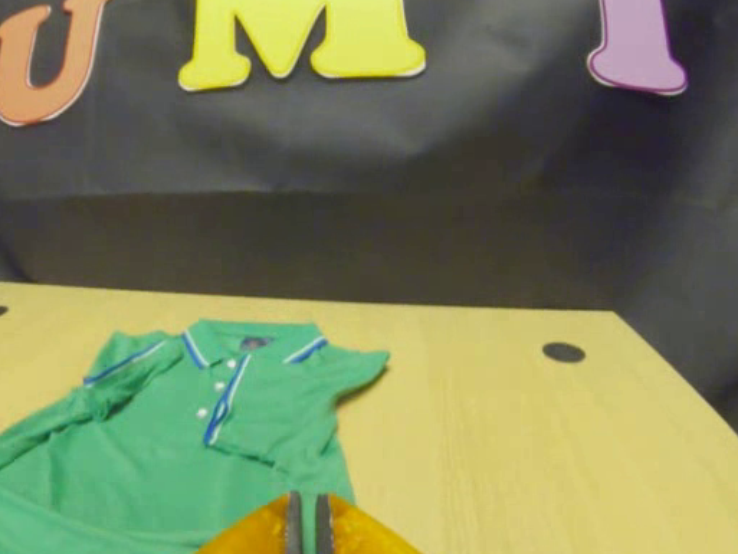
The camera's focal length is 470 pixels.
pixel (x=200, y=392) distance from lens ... 417 mm
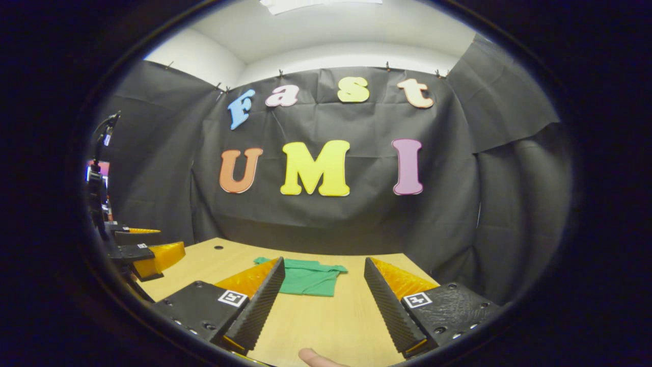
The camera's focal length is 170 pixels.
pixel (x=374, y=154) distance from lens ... 762 mm
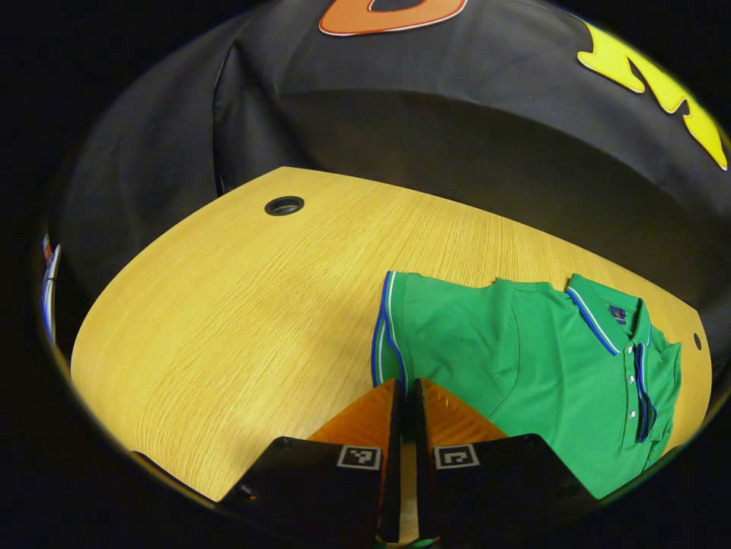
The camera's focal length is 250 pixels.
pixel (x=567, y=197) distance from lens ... 220 mm
